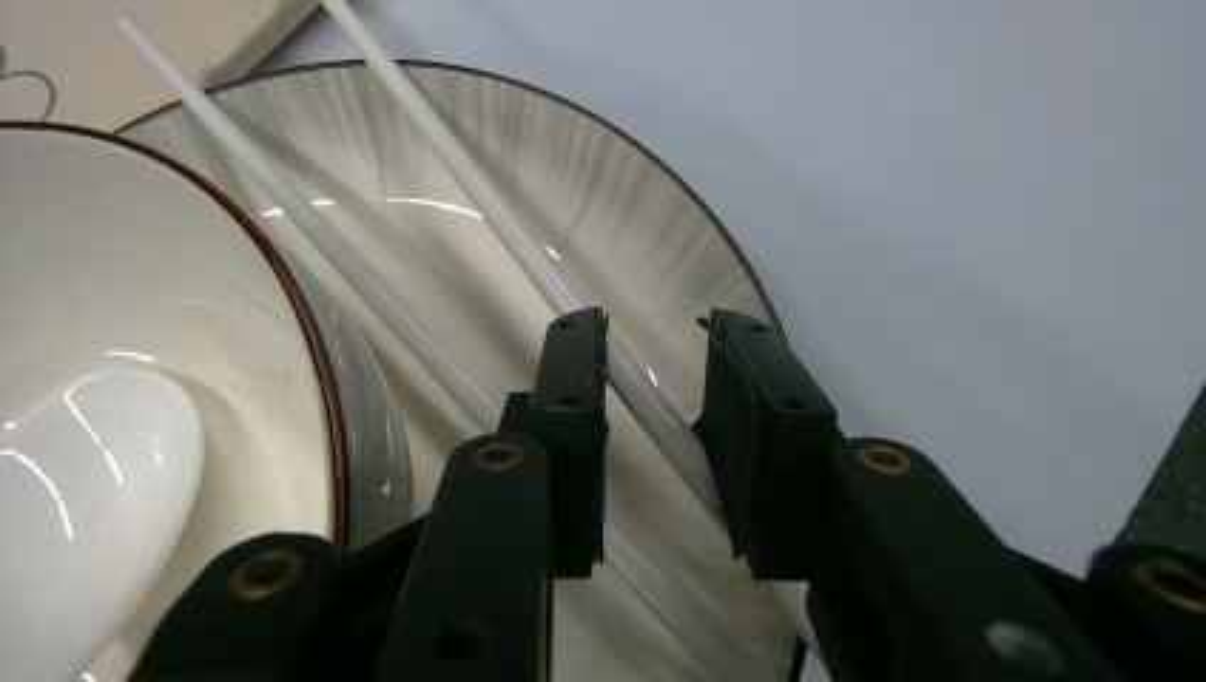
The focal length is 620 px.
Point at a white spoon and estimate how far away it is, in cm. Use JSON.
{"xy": [103, 450], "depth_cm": 13.2}
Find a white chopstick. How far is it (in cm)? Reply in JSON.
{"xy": [621, 547], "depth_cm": 12.3}
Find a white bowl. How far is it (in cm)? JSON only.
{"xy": [635, 234], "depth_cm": 13.3}
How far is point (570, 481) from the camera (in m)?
0.07
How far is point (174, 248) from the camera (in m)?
0.10
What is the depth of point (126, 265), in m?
0.10
